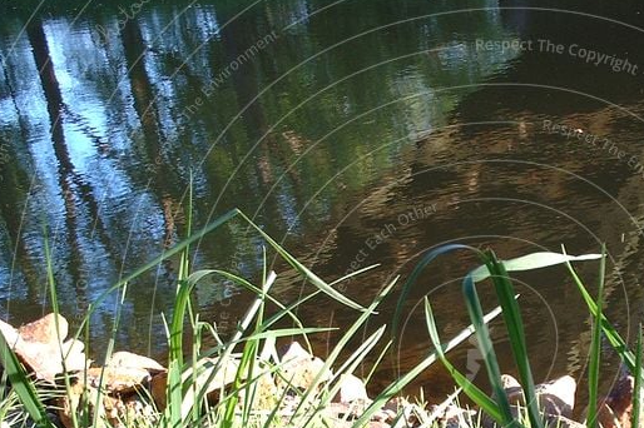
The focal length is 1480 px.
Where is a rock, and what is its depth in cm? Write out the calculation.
Position in the image: (197, 383)
Opposite edges: (150, 397), (236, 371)
Span in pixels = √((236 - 150)² + (397 - 371)²) = 90 px
Actual span ≈ 24.0 cm
Distance from the camera = focal length × actual span / span in pixels = 1480 × 24.0 / 90 = 394.7 cm
